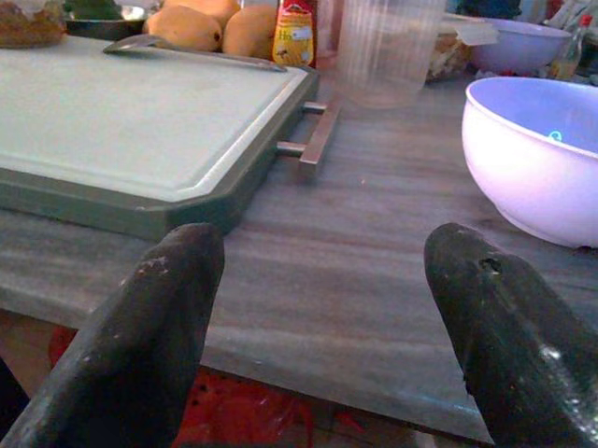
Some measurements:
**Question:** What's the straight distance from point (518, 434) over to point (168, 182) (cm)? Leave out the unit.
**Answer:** 17.5

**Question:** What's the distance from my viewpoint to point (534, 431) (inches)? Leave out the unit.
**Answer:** 2.3

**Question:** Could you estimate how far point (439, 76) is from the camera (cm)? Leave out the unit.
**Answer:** 48.2

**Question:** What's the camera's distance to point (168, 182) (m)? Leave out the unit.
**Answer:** 0.192

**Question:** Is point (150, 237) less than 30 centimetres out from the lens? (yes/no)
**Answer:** yes

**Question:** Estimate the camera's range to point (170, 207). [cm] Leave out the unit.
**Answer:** 17.1

